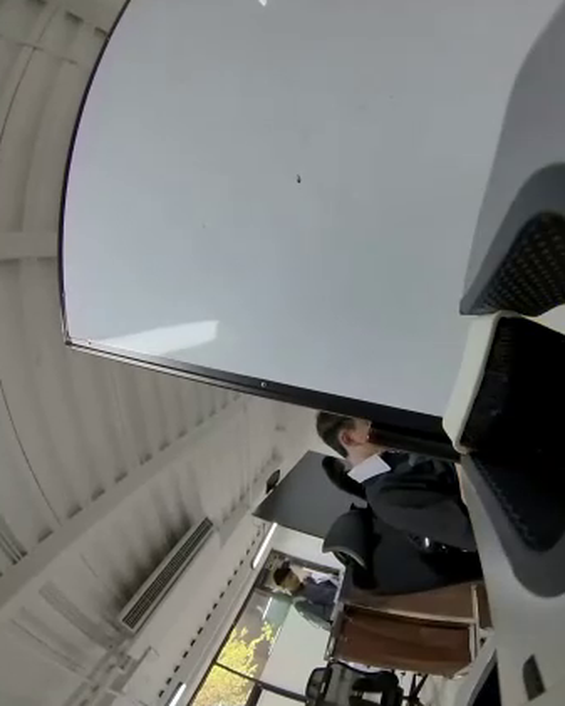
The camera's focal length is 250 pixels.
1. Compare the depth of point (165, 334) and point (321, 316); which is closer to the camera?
point (321, 316)
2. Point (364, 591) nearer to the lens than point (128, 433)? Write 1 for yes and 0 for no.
1
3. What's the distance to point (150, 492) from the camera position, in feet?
7.6
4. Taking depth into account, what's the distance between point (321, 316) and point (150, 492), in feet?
9.6
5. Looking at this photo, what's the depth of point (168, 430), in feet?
8.6
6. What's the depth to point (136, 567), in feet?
6.7
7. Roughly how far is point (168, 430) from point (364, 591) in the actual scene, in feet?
8.4
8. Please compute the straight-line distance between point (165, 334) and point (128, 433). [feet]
7.8
